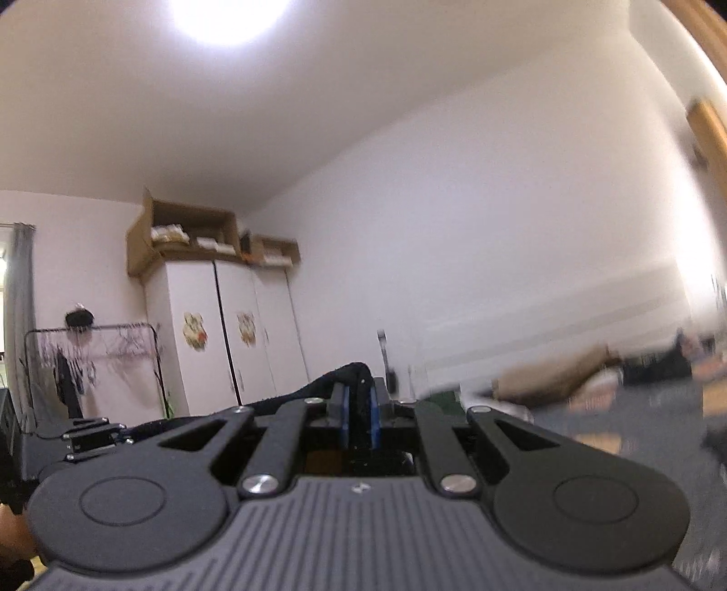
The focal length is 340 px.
Q1. what depth is the spot at column 124, row 249 at
Reply in plain English.
A1. Estimated at 2.21 m.

Q2. If I drew a straight line from the clothes rack at column 91, row 350 to the white wardrobe at column 227, row 328, how long would it be? Reply in plain English.
A2. About 1.04 m, straight-line.

Q3. Tell which is farther away: the spot at column 341, row 211 or the clothes rack at column 91, row 350. Reply in plain English.
A3. The spot at column 341, row 211.

Q4. how far away is the white wardrobe at column 227, row 328 from the camera in this shot
Reply in plain English.
A4. I'd estimate 2.29 m.

